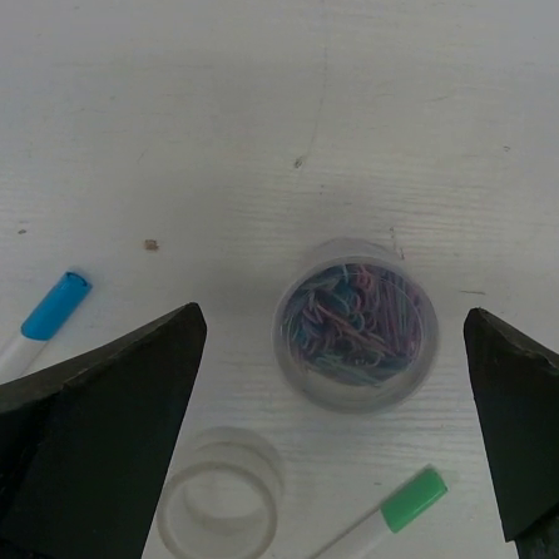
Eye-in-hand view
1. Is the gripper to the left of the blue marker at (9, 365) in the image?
No
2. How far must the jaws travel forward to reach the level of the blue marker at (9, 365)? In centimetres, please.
1.8 cm
